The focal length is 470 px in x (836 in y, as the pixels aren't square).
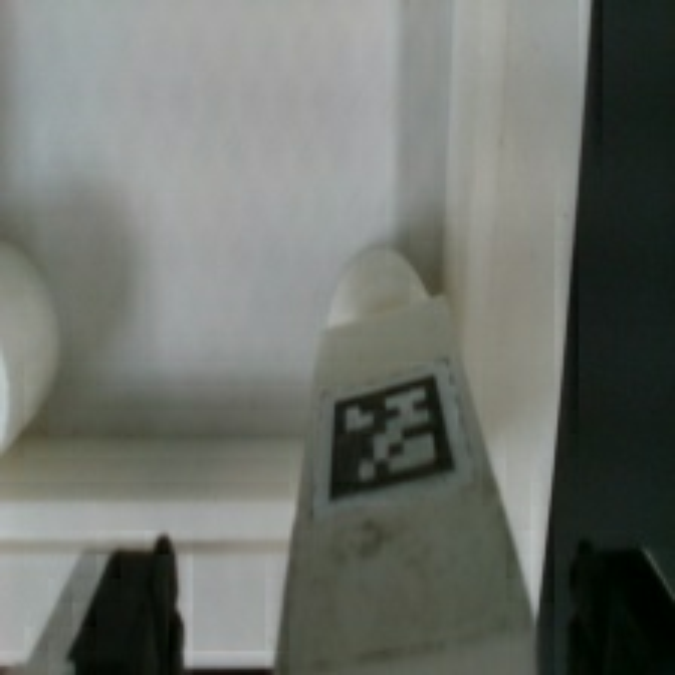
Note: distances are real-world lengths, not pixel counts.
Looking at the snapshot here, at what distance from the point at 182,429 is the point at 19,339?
0.046 meters

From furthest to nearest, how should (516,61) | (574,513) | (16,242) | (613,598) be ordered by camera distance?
1. (574,513)
2. (16,242)
3. (516,61)
4. (613,598)

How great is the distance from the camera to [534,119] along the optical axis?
0.118m

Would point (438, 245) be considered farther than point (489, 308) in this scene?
Yes

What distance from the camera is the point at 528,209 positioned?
0.122m

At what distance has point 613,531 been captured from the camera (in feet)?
0.547

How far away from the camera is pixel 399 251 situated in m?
0.147

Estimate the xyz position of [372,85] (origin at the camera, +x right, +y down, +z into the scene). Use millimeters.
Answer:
(9, -41, 140)

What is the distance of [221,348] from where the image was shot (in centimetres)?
14.9

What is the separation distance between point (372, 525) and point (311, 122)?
86mm

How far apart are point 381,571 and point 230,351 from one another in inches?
3.67

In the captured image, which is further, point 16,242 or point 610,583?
point 16,242

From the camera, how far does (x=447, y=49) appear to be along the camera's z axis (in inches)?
5.48

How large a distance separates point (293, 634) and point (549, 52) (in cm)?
9.8

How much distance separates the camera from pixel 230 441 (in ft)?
0.502

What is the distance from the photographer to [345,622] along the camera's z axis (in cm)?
6.3

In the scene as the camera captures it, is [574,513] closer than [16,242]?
No

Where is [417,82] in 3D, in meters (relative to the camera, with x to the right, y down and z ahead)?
(0.022, -0.041, 0.140)

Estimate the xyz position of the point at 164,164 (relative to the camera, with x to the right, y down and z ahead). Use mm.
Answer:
(-52, -28, 140)

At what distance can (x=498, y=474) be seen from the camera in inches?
5.21

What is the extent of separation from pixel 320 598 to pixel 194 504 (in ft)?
0.245

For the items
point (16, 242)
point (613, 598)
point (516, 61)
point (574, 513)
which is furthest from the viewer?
point (574, 513)

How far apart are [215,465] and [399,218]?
0.230 feet
